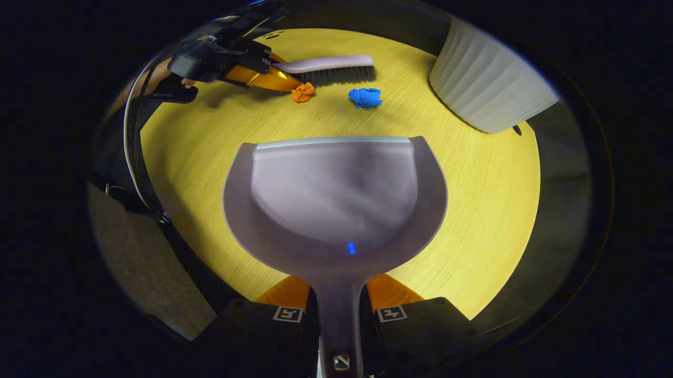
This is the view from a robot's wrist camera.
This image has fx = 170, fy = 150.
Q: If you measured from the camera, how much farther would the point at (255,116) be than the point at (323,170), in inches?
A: About 1.7in
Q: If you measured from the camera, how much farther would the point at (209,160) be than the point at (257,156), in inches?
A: About 1.2in
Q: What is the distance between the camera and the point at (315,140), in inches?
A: About 7.2in
